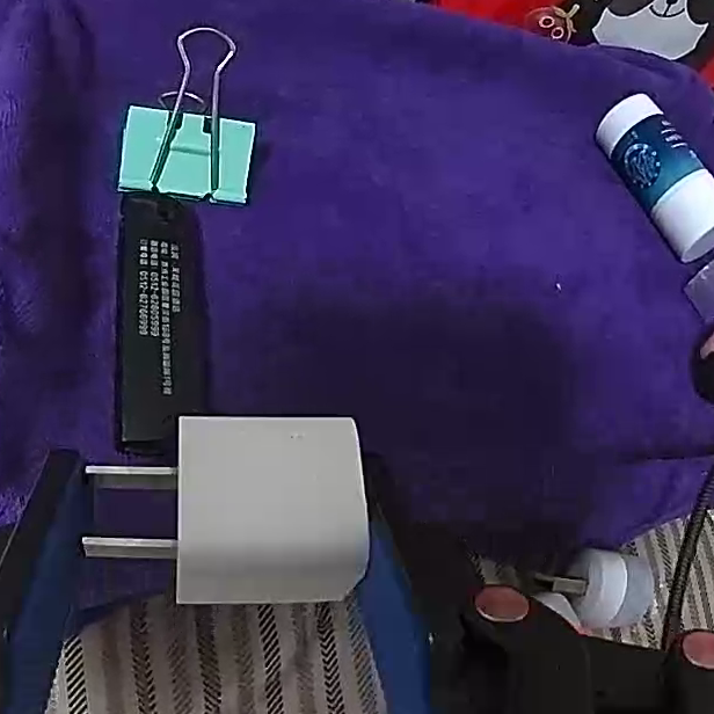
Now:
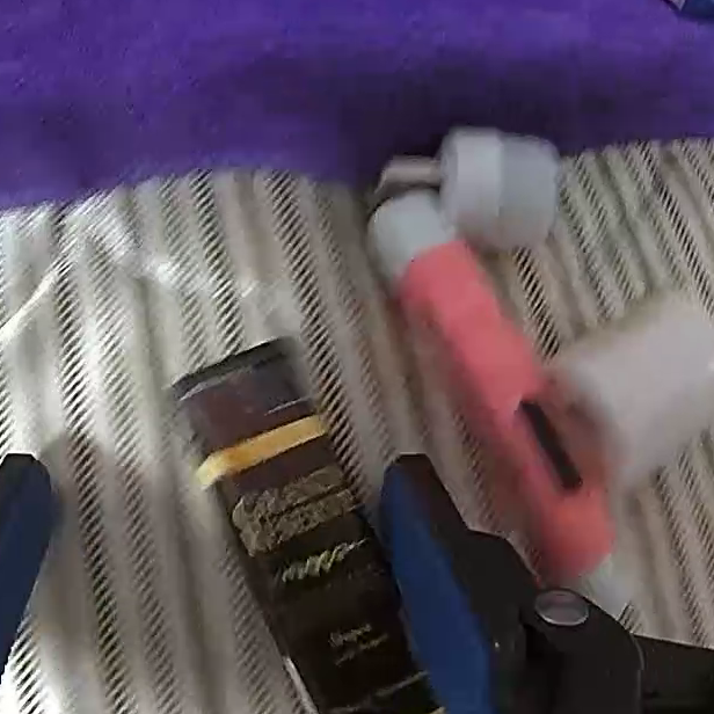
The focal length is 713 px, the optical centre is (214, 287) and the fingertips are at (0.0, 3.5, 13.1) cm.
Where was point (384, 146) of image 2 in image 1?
[521, 528]
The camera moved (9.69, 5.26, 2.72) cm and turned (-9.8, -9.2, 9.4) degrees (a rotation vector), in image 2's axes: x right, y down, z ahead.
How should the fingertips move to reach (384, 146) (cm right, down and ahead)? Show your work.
Match in image 1: (521, 528)
Lens distortion: too large to triangulate
Estimated depth ≈ 13.6 cm
Right of the camera = (x − centre x) × depth ÷ focal length = (384 − 214) × 13.6 ÷ 713 = 3.2 cm
Down from the camera = (y − centre y) × depth ÷ focal length = (146 − 287) × 13.6 ÷ 713 = -2.7 cm
Offset = (right, down, depth) − fingertips = (3.2, -2.7, 13.6) − (0.0, 3.5, 13.1) = (3.2, -6.2, 0.5) cm
Between the fingers? no
